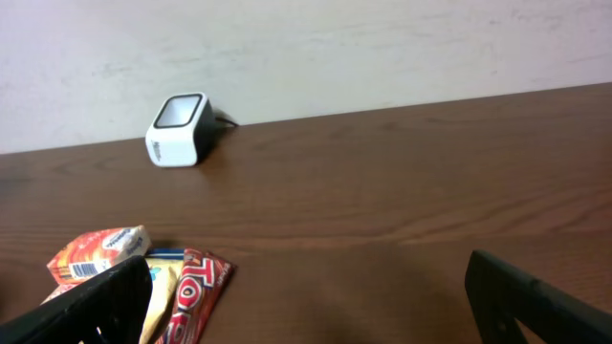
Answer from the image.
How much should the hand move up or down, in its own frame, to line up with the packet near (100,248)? down by 11.4 centimetres
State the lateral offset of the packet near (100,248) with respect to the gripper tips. left by 19.0 centimetres
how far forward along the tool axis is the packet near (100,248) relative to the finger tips roughly 15.7 centimetres
